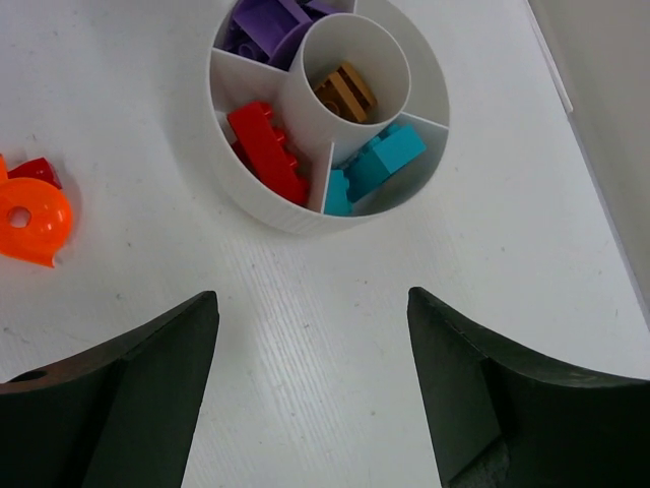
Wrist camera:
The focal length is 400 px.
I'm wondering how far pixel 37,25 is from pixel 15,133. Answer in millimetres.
76
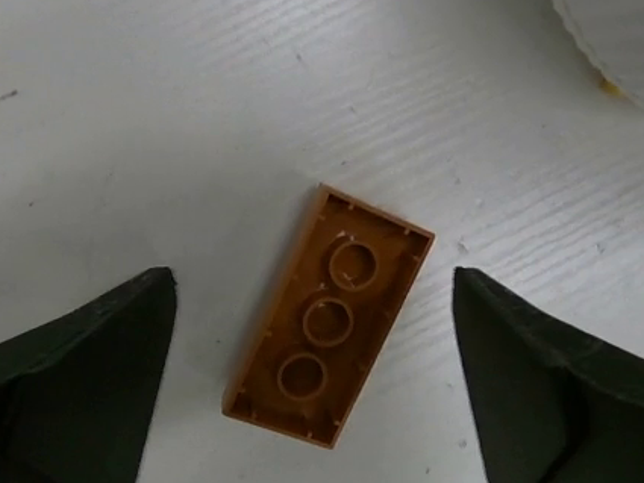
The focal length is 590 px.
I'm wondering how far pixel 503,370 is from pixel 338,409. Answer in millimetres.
71
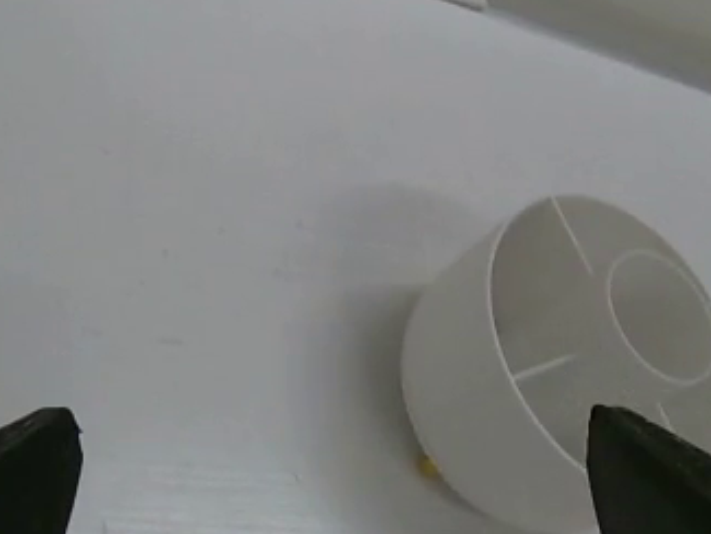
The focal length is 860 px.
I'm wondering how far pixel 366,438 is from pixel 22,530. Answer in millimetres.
287
